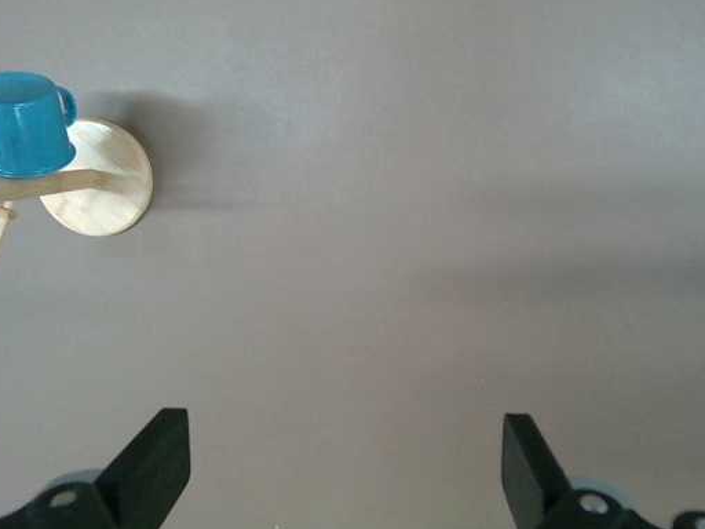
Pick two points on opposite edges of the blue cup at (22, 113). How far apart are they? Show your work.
True size ≈ 9.1 cm
Opposite edges: (22, 72), (22, 177)
Apparent size = 177 - 72 = 105 px
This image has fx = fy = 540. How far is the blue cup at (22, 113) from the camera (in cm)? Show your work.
Distance from the camera = focal length × true size / apparent size = 540 × 9.1 / 105 = 46.8 cm
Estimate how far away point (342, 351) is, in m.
0.633
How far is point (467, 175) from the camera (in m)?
0.592
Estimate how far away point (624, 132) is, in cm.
57.9
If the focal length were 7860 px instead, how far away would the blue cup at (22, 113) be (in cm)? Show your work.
Distance from the camera = focal length × true size / apparent size = 7860 × 9.1 / 105 = 681.2 cm
